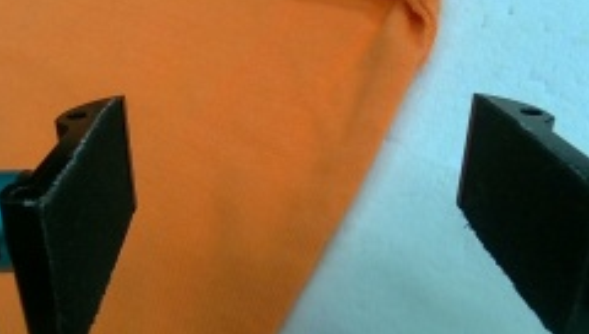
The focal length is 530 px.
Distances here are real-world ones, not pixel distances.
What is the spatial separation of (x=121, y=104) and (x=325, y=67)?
8.7 centimetres

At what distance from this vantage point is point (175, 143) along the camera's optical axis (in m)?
0.16

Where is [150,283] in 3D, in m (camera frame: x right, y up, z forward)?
(-0.038, -0.031, 0.140)

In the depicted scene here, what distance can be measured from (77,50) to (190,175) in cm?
7.5

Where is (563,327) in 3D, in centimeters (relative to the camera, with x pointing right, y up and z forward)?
(4.0, -2.4, 8.3)

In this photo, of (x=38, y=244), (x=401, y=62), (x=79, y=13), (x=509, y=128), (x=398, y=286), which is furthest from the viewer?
(x=79, y=13)

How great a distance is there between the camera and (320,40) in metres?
0.18

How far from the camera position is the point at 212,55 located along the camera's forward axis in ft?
0.59

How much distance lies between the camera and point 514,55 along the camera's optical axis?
169mm

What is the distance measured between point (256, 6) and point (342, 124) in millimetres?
61

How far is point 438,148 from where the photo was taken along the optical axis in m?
0.15

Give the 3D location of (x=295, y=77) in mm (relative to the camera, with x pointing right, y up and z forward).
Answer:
(0, 29, 171)

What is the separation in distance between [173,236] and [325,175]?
46 millimetres

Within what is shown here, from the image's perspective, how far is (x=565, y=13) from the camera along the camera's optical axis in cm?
17.6

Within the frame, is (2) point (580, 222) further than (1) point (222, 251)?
No

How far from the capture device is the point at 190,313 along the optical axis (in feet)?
0.44

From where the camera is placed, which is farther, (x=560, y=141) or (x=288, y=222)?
(x=288, y=222)

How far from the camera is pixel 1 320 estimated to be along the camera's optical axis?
0.14 metres

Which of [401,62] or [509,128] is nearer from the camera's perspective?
[509,128]

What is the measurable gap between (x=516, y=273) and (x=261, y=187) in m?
0.07

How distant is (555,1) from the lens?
18.0 centimetres

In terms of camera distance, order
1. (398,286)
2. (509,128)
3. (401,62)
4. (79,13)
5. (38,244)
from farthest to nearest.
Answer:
(79,13)
(401,62)
(398,286)
(509,128)
(38,244)
